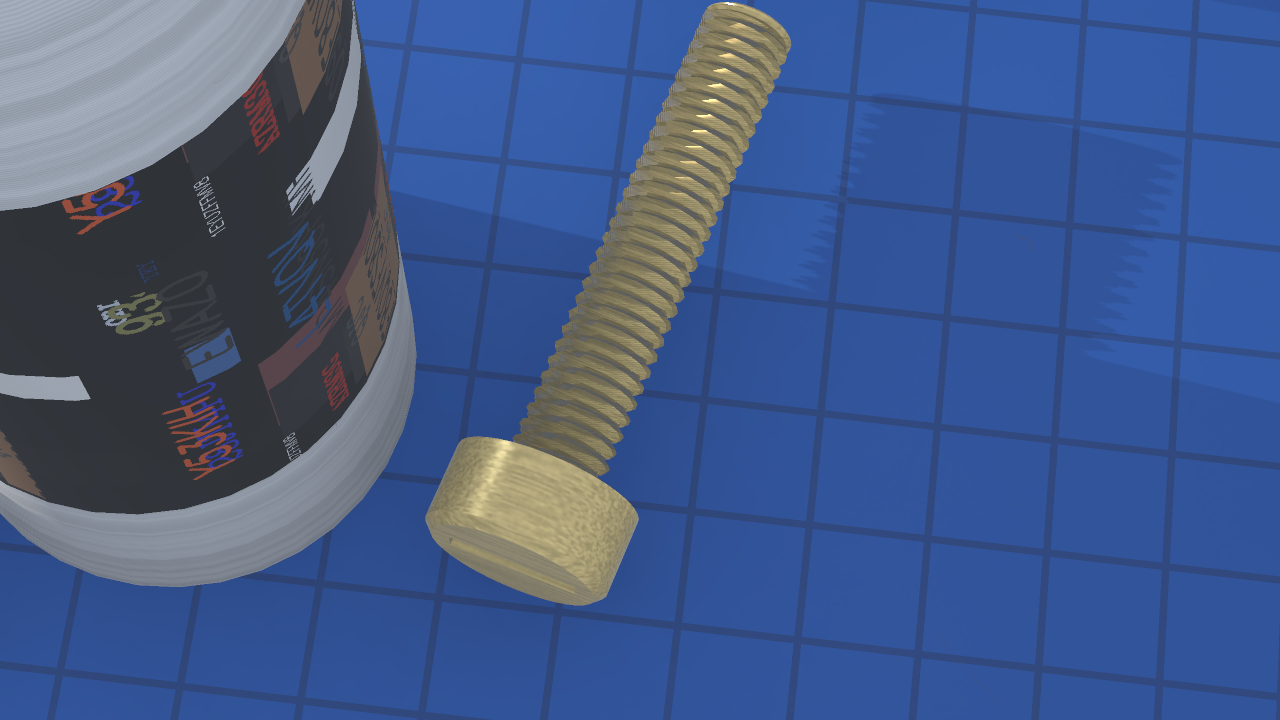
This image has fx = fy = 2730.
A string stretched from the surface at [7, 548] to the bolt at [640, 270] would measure 4.3 inches.
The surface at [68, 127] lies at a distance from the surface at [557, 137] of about 7.4 inches.
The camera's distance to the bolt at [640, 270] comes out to 16.9 inches.
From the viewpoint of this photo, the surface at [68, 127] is 10.9 inches away.
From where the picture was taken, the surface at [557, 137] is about 18.1 inches away.
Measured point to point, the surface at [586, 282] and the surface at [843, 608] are 2.6 inches apart.
